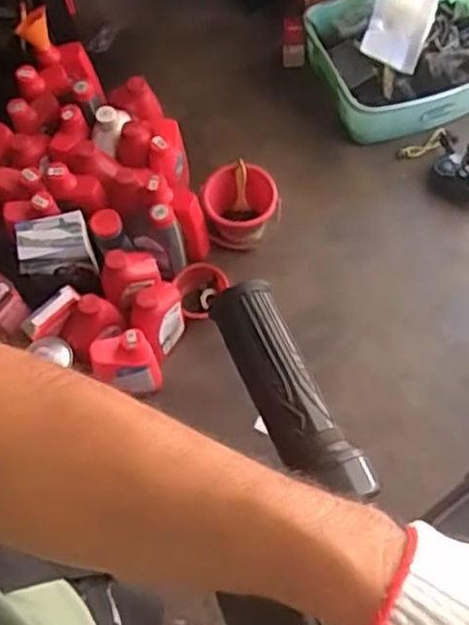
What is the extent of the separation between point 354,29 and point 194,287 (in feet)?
2.380

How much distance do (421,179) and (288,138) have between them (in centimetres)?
33.7

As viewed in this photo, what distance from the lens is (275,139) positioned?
173.9 centimetres

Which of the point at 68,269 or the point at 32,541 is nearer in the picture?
the point at 32,541

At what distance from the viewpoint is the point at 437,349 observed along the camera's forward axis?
1.470m

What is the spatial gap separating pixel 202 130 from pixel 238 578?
1.456 m

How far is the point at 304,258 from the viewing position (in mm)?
1539

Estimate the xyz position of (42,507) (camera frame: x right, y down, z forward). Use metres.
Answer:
(-0.083, 0.084, 0.326)

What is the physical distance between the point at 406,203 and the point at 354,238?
0.161m

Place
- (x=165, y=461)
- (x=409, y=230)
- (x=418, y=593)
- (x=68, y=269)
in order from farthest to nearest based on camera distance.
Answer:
(x=409, y=230) → (x=68, y=269) → (x=165, y=461) → (x=418, y=593)

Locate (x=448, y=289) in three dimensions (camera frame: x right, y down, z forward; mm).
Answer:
(429, -48, 1459)

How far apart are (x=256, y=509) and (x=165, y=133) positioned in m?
1.265

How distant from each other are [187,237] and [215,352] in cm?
25.1

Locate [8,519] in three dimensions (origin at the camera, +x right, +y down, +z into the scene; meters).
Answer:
(-0.100, 0.091, 0.334)

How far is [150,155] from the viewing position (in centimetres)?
143.7

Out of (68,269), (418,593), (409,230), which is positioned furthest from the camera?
(409,230)

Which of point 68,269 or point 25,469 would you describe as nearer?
point 25,469

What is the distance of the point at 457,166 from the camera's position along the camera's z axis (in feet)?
5.265

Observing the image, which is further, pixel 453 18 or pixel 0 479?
pixel 453 18

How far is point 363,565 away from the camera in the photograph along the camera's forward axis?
28.1cm

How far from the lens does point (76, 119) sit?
57.85 inches

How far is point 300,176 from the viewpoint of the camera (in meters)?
1.683

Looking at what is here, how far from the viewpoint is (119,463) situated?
12.23 inches
